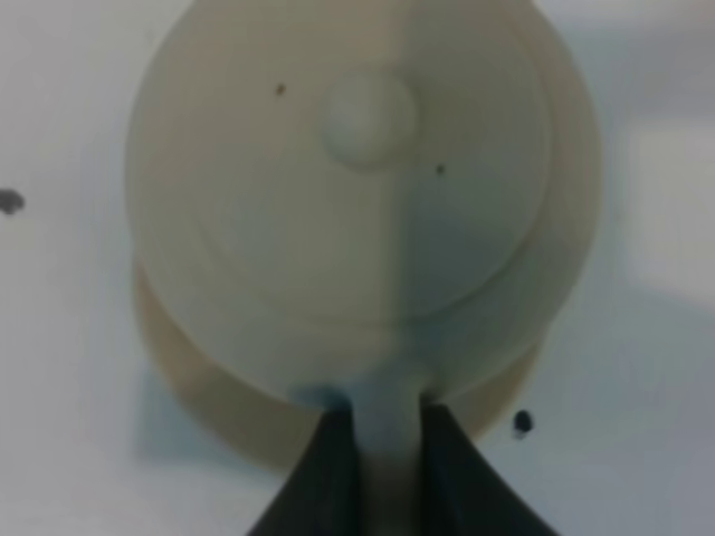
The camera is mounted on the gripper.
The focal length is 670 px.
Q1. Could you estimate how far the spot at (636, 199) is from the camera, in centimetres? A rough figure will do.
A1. About 20 cm

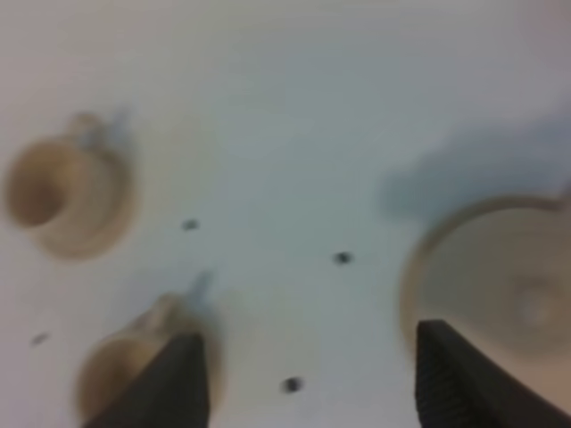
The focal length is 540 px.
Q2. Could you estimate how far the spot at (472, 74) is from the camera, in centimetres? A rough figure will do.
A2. About 31 cm

